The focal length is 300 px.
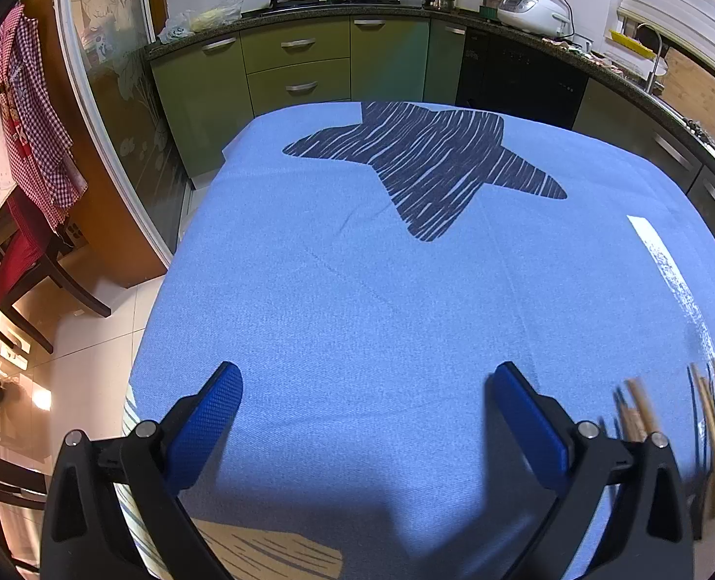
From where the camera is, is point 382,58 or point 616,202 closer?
point 616,202

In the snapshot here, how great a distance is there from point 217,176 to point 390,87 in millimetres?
1431

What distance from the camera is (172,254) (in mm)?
982

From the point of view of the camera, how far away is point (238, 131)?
3.962ft

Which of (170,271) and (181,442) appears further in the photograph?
(170,271)

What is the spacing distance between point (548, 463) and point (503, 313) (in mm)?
81

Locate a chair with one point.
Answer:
(18, 266)

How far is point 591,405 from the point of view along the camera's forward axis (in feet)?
0.330

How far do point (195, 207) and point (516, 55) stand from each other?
1.524m

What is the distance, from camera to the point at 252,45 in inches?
34.48

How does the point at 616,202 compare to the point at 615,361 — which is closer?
the point at 615,361

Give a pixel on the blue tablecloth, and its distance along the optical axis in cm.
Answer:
(370,280), 14.3 cm

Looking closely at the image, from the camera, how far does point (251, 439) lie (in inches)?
4.02

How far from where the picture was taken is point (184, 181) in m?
1.281

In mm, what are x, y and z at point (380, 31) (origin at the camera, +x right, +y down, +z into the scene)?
(93, -1162, 979)

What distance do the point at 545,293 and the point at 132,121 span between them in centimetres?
120.6

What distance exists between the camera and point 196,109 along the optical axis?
40.27 inches

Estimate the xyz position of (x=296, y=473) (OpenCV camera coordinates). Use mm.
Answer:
(-23, 68, 95)

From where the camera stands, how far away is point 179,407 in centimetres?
7.7
